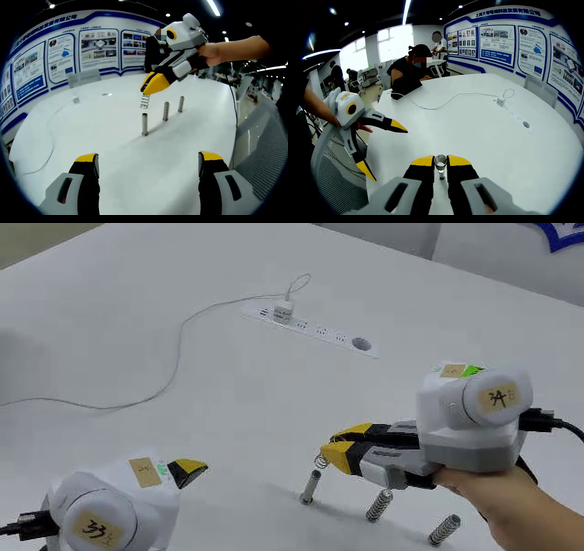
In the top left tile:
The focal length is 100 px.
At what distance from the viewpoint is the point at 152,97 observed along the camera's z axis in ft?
1.509

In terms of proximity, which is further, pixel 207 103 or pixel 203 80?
pixel 203 80

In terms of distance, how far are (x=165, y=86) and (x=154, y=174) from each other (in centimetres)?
15.9

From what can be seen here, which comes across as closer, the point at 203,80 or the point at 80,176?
the point at 80,176

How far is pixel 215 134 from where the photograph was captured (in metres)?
0.218

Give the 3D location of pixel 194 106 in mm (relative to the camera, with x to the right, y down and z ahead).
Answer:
(202, -12, 369)

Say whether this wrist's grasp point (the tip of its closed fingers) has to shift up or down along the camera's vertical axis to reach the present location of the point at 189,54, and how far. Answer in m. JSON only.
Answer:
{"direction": "up", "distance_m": 0.160}

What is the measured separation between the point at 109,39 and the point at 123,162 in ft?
7.855

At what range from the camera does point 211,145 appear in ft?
0.607

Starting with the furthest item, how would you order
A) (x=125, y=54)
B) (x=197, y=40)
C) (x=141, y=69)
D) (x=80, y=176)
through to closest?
1. (x=141, y=69)
2. (x=125, y=54)
3. (x=197, y=40)
4. (x=80, y=176)

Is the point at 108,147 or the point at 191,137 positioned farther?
the point at 191,137

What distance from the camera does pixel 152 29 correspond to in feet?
7.029

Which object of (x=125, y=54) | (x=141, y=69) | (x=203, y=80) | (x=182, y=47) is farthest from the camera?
(x=141, y=69)

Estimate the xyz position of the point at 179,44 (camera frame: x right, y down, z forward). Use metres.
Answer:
(0.067, -0.136, 0.154)

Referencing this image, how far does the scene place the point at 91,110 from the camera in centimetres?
34.1

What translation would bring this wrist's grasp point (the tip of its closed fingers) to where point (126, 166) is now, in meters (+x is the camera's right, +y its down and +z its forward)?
(-0.041, 0.048, 0.036)

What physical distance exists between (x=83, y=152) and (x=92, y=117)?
0.519 feet

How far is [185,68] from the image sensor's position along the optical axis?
143 millimetres

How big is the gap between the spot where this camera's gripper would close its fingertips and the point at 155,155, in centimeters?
7.2

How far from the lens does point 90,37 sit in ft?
4.336

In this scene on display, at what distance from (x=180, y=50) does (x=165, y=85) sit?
97 mm

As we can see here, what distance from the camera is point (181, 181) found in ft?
0.398

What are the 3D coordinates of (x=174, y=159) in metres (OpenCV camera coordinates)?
(0.054, 0.099, 0.165)

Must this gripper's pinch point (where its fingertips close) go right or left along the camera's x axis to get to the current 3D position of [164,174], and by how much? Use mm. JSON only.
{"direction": "right", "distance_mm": 27}

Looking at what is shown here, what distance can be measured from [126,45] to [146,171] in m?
2.538

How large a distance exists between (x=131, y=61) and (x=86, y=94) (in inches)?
81.47

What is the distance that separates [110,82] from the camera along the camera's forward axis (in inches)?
31.47
